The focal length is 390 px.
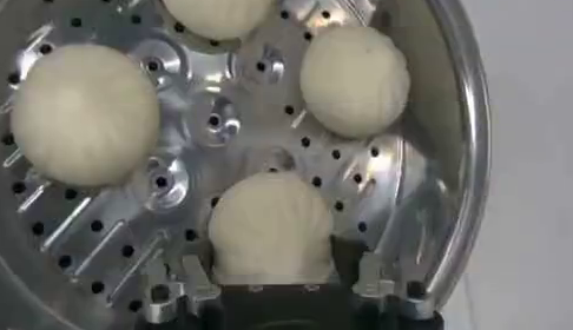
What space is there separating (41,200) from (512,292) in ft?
1.301

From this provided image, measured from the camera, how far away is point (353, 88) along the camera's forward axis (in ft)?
0.790

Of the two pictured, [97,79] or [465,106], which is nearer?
[97,79]

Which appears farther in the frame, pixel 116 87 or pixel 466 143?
pixel 466 143

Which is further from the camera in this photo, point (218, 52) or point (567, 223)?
point (567, 223)

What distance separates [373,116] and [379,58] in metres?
0.035

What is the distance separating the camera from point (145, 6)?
240 millimetres

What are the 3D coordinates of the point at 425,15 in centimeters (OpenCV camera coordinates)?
(8.7, -9.4, 24.7)

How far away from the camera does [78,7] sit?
22.6 centimetres

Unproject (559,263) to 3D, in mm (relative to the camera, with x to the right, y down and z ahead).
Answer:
(254, 92, 379)

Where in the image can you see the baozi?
[271, 230]

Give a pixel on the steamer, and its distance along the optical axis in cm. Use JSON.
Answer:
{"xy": [442, 113], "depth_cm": 25.1}

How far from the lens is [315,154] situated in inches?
10.31

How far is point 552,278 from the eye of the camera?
377 millimetres

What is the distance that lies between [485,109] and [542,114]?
212 millimetres

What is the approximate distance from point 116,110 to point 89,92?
15mm

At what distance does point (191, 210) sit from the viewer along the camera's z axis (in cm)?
23.1

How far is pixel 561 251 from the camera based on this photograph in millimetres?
380

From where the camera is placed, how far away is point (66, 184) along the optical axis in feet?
0.689
